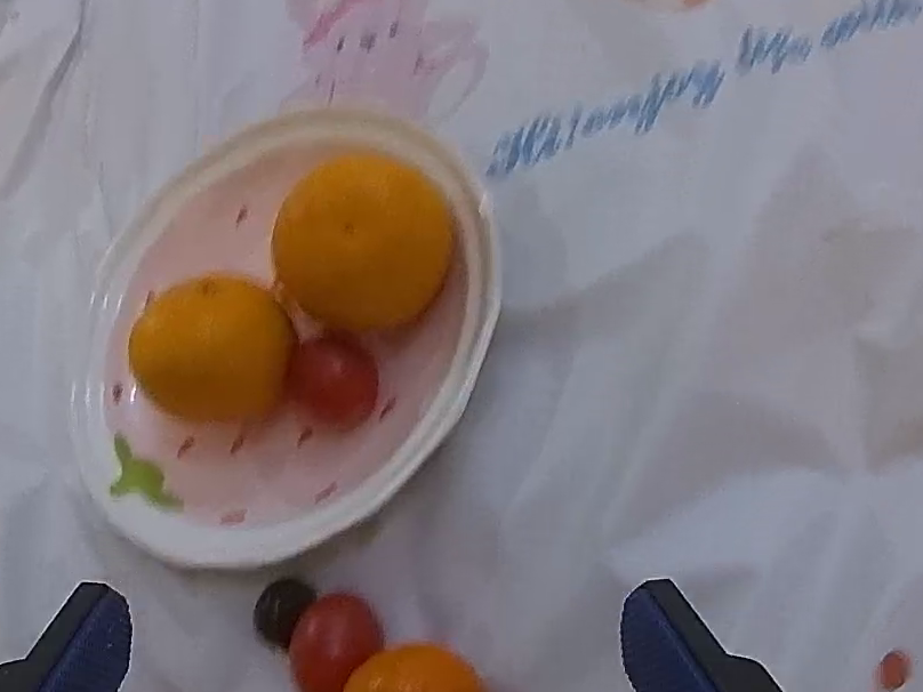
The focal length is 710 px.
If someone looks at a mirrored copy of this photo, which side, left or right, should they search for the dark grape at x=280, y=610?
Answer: right
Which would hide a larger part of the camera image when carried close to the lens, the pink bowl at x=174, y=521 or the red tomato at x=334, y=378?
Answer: the pink bowl
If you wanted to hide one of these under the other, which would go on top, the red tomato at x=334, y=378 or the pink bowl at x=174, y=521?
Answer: the pink bowl
